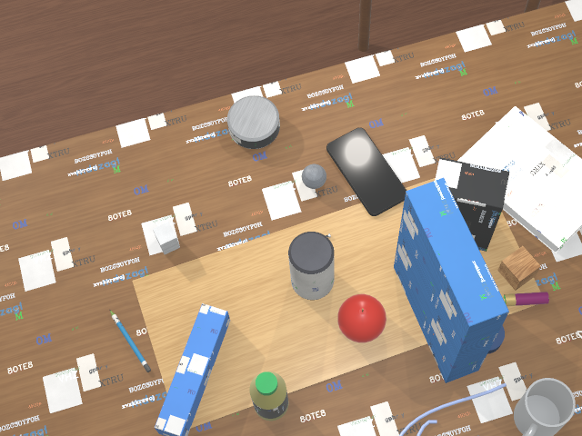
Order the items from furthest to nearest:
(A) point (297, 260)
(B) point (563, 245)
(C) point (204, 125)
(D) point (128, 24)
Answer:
(D) point (128, 24), (C) point (204, 125), (B) point (563, 245), (A) point (297, 260)

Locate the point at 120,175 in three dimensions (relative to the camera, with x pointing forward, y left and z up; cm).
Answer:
(164.6, 27.7, 6.9)

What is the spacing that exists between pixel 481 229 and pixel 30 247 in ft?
2.31

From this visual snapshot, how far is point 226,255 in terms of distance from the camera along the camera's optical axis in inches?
62.27

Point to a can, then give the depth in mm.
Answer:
(254,122), 1637 mm

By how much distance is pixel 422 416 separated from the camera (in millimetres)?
1467

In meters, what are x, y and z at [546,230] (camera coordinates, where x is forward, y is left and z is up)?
(1.555, -0.392, -0.019)

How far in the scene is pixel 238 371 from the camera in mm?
1507

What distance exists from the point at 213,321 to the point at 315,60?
1.24 meters

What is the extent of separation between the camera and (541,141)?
161.7cm

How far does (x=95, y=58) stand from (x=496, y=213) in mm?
1473

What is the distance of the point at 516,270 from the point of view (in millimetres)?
1511

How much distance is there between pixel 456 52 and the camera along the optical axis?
1.72m

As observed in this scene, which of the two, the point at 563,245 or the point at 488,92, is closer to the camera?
the point at 563,245

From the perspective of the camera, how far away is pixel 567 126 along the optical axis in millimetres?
1653

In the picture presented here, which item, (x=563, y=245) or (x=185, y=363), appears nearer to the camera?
(x=185, y=363)

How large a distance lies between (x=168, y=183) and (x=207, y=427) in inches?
15.84

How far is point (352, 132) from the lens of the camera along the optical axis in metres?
1.65
